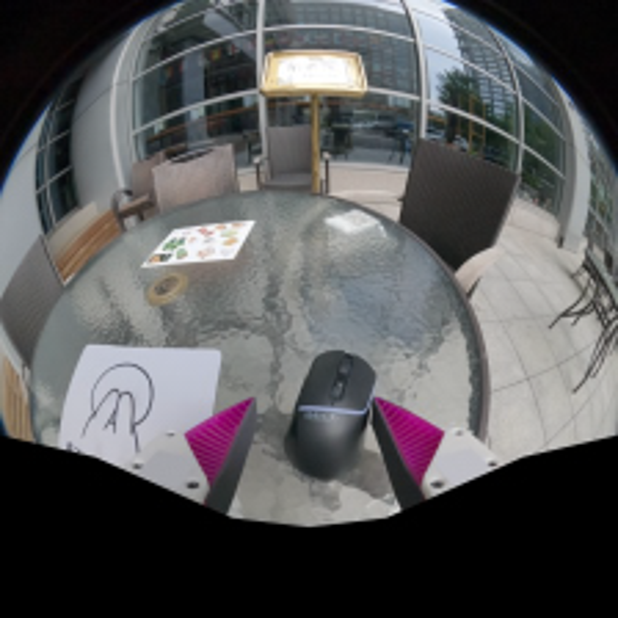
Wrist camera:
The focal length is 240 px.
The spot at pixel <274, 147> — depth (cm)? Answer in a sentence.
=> Measured from the camera, the spot at pixel <274, 147> is 201.1 cm away.
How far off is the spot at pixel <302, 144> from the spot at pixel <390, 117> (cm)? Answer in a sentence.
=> A string stretched from the spot at pixel <390, 117> to the spot at pixel <302, 144> would measure 119.5 cm.
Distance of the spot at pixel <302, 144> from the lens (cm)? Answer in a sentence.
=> The spot at pixel <302, 144> has a depth from the camera of 199.9 cm.
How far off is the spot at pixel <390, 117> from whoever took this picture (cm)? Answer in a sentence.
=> The spot at pixel <390, 117> lies at roughly 202.3 cm from the camera.
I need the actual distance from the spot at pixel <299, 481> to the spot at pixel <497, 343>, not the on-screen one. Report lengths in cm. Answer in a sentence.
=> A straight line from the spot at pixel <299, 481> to the spot at pixel <497, 343> would be 151.2 cm long.
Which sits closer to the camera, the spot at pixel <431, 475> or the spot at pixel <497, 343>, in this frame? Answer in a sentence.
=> Comparing how far the spot at pixel <431, 475> and the spot at pixel <497, 343> are from the camera, the nearer is the spot at pixel <431, 475>.
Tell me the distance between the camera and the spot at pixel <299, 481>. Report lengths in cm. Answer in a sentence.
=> In this image, the depth of the spot at pixel <299, 481> is roughly 15.7 cm.
